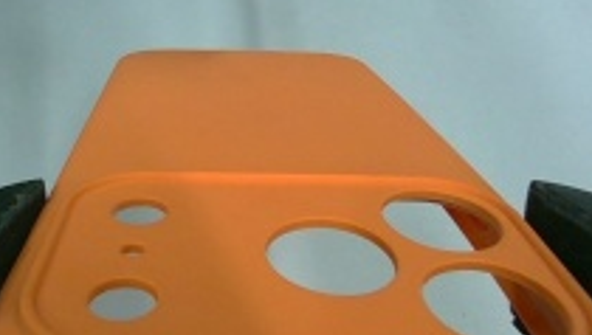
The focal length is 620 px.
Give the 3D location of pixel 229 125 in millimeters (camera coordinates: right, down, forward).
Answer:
(-13, -8, 117)

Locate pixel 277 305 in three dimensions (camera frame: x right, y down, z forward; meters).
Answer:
(-0.002, 0.016, 0.069)

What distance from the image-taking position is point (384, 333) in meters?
0.067

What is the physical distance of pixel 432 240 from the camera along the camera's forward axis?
0.856ft

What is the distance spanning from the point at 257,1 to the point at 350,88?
5.89 inches

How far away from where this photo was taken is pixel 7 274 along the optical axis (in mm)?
72

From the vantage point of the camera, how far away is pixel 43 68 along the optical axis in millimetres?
256

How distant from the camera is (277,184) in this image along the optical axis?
0.092 m

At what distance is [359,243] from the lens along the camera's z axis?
0.255 meters

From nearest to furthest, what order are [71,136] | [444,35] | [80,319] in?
[80,319], [71,136], [444,35]

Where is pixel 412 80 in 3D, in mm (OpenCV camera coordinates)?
(54, -41, 296)

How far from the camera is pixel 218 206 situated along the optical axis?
8.5 cm

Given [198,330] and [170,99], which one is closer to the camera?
[198,330]

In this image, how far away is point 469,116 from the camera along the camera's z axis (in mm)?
293

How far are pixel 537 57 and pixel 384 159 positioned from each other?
245mm

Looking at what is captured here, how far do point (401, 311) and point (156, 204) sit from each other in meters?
0.036

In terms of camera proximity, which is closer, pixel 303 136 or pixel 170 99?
pixel 303 136

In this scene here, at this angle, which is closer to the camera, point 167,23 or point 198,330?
point 198,330

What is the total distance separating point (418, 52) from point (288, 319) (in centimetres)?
25.4

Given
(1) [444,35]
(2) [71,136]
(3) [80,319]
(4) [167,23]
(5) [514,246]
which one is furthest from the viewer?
(1) [444,35]

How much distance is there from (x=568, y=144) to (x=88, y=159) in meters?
0.257

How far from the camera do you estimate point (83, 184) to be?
0.282ft

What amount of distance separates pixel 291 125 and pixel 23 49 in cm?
18.8
